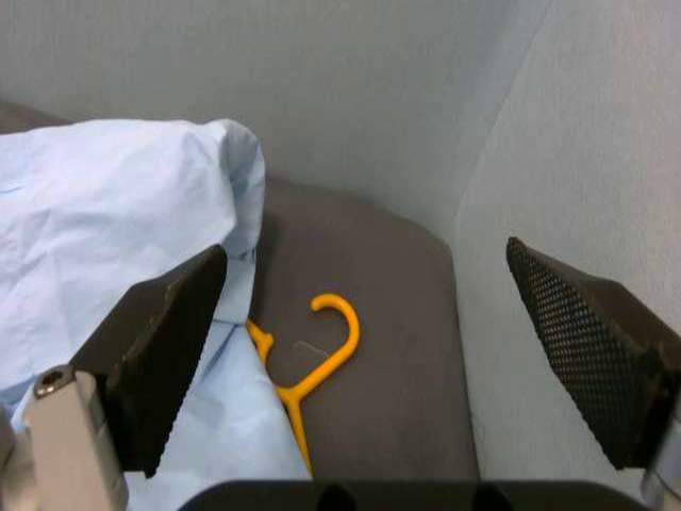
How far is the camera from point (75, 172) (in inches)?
10.95

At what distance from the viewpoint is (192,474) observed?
10.59 inches

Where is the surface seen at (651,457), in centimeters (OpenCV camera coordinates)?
(6.7, 3.2, 7.3)

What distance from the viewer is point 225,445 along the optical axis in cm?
28.1

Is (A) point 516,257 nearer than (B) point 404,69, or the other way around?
(A) point 516,257

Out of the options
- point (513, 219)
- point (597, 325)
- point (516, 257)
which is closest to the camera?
point (597, 325)

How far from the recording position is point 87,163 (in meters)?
0.281

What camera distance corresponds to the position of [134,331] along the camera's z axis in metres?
0.080

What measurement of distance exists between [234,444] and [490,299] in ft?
0.958

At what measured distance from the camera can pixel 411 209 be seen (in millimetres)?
514

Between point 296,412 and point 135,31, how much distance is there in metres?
0.392

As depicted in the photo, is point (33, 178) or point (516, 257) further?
point (33, 178)

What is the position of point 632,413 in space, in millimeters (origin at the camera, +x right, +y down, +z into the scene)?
(63, 25, 73)

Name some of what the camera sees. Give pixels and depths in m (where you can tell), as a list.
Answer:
- shirt (108,235): 0.260 m
- orange hanger (315,375)

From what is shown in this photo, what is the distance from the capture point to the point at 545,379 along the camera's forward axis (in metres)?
0.291

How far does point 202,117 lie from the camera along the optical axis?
0.472 metres

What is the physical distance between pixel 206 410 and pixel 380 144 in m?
0.321

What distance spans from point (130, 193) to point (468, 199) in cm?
39.6
